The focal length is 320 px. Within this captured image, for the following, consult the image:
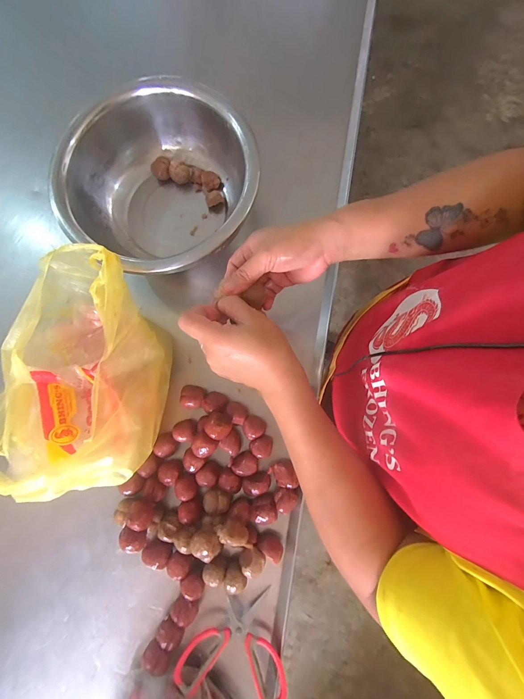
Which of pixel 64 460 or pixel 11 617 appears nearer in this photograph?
pixel 64 460

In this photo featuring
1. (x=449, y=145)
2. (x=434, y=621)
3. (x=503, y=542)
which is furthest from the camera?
(x=449, y=145)

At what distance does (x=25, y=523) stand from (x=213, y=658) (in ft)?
1.077

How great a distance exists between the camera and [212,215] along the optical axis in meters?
0.535

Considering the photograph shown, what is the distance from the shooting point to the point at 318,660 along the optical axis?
3.541 ft

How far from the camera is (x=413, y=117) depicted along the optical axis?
1.437 m

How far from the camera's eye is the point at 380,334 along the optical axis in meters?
0.338

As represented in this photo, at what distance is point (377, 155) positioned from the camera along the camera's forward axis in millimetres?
1405

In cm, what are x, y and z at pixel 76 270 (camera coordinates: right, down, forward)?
(-23.1, -9.9, 39.2)

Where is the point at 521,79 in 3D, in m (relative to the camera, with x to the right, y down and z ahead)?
(1.163, -1.211, 1.415)

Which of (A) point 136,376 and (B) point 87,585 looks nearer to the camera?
(A) point 136,376

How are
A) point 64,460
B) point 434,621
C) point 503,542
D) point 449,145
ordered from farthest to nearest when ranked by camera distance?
point 449,145, point 64,460, point 434,621, point 503,542

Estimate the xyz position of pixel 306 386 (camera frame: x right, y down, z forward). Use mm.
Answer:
(43, 36, 305)

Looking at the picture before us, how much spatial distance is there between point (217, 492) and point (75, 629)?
273mm

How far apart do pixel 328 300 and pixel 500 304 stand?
0.991 feet

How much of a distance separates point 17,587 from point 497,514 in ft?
1.994

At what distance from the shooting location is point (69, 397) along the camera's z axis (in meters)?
0.392

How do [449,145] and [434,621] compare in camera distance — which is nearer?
[434,621]

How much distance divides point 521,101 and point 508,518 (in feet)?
6.588

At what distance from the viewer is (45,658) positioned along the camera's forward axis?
432mm

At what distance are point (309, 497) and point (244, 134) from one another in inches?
18.34

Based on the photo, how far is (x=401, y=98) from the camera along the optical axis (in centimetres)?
146.8

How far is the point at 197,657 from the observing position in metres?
0.428
